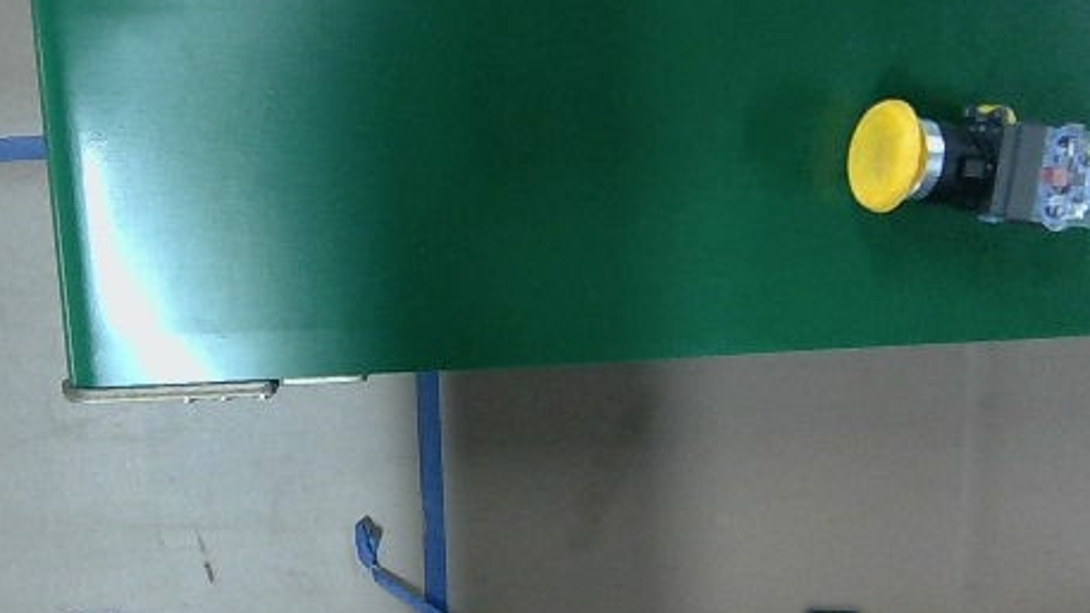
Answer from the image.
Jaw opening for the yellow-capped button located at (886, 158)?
The span of the yellow-capped button located at (886, 158) from edge to edge is 0.027 meters.
